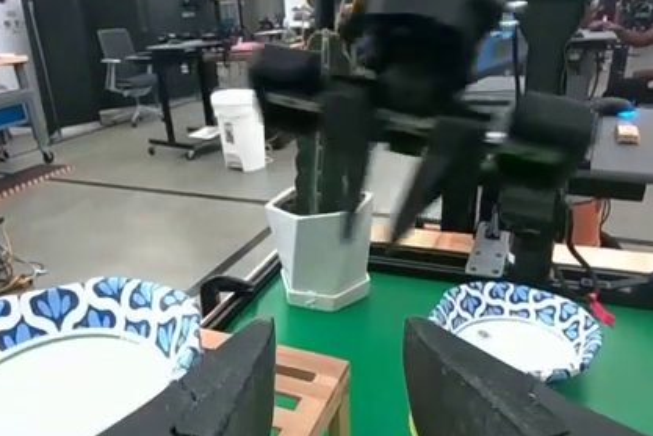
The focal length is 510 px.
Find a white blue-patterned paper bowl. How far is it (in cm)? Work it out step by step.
Location: (525, 323)
Edge pixels: (453, 289), (592, 358)
Apparent span = √((592 − 453)² + (358 − 289)²) = 155 px
True span ≈ 17.8 cm
Distance from the camera = focal length × true span / apparent span = 510 × 17.8 / 155 = 58.6 cm
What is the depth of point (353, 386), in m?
0.57
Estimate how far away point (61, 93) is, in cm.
539.4
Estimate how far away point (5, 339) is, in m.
0.33
